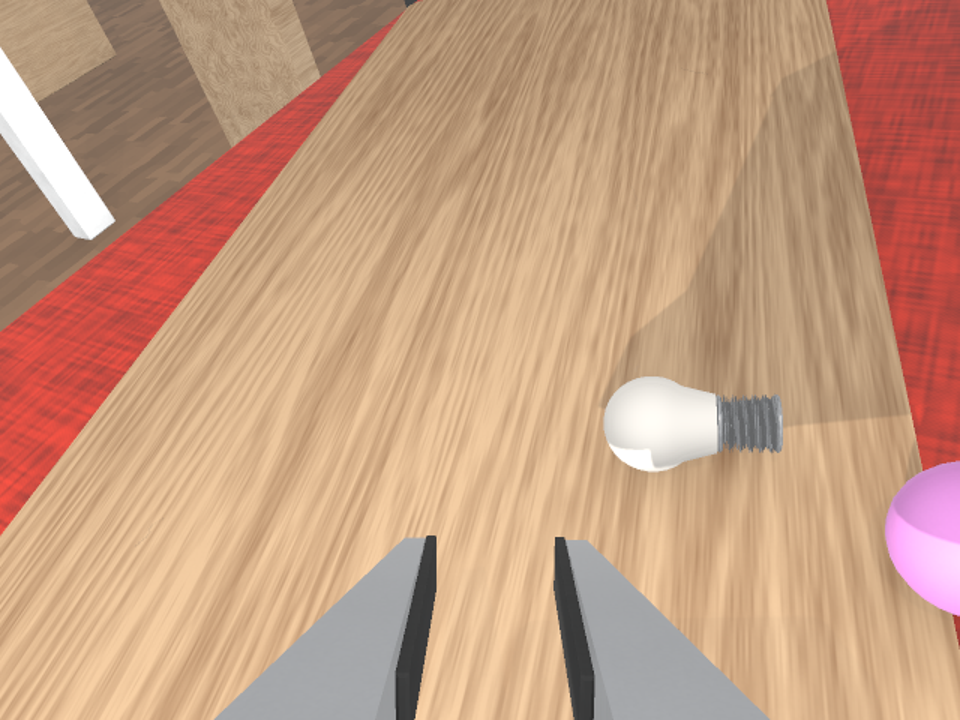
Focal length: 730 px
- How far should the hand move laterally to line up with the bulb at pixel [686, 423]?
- right: 4.3 centimetres
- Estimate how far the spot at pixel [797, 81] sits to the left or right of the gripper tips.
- right: 12.3 centimetres
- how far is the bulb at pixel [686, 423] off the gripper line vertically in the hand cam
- up: 1.5 centimetres
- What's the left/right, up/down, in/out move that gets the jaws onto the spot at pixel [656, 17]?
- right: 8.2 centimetres, up: 16.6 centimetres, forward: 28.2 centimetres
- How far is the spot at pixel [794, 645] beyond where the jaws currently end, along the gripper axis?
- about 1.0 centimetres
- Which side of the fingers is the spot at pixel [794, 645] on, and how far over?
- right: 5.9 centimetres
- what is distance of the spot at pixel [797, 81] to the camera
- about 30.0 centimetres
